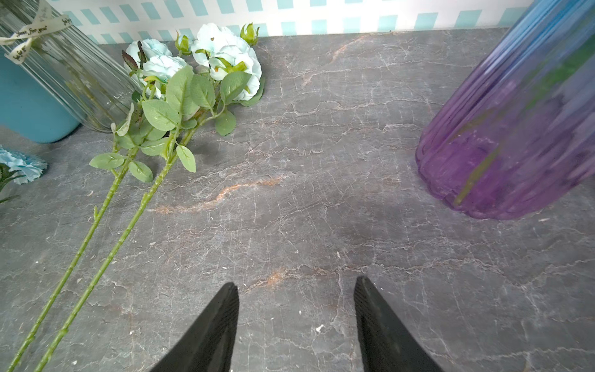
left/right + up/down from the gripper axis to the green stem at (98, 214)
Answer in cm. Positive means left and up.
+25.2, -6.9
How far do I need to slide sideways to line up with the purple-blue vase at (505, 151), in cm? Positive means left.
-15.4
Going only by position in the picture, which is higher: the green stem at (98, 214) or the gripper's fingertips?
the green stem at (98, 214)
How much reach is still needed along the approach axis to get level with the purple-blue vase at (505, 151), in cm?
8.3
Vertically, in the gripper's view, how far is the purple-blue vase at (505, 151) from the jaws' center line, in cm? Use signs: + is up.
+3.7
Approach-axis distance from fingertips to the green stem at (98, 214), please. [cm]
15.5
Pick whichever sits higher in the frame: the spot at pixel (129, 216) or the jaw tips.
the spot at pixel (129, 216)
